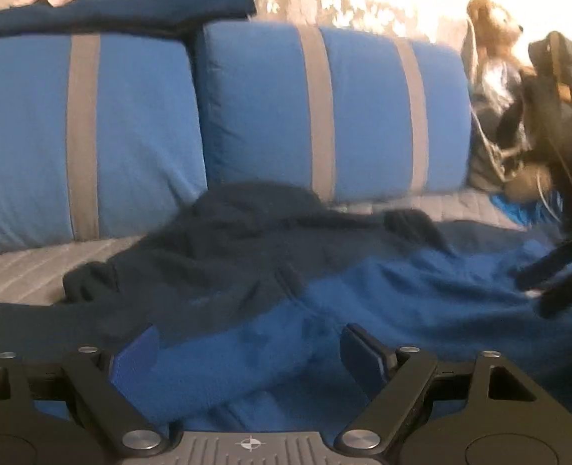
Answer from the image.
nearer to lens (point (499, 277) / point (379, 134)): point (499, 277)
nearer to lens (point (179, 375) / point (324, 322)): point (179, 375)
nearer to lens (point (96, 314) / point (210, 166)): point (96, 314)
